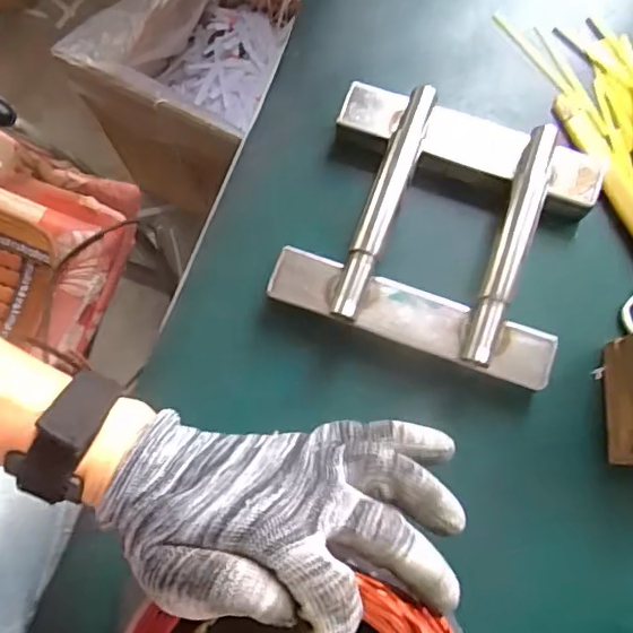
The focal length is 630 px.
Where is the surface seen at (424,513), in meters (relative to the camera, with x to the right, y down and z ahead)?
(0.046, 0.084, 0.269)

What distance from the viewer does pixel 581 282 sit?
18.02 inches

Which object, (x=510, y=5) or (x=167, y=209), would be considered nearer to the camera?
(x=510, y=5)

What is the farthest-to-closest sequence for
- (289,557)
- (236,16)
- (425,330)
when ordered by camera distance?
1. (236,16)
2. (425,330)
3. (289,557)

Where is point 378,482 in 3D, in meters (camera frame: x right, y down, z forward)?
(0.026, 0.069, 0.265)

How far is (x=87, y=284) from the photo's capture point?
27.41 inches

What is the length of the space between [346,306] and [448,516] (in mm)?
176

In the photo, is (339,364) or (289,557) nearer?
(289,557)

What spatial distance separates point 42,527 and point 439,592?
1.236 feet

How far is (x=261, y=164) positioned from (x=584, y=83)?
264 mm

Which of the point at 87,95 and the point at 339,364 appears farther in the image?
the point at 87,95

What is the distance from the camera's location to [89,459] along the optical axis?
275mm

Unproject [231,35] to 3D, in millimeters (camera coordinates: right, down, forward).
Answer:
(-147, -485, 1093)

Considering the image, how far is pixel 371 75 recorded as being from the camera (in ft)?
1.662

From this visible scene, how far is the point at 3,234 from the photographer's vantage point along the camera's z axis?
67.5 centimetres

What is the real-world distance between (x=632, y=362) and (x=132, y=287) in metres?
0.947

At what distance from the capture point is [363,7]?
0.522 m

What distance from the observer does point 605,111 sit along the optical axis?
493 mm

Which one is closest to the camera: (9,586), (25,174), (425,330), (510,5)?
(425,330)

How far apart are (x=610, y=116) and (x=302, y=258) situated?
0.269 m

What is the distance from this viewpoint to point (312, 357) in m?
0.457

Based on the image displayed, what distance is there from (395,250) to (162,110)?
1.743 feet

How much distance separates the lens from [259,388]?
45.7 cm
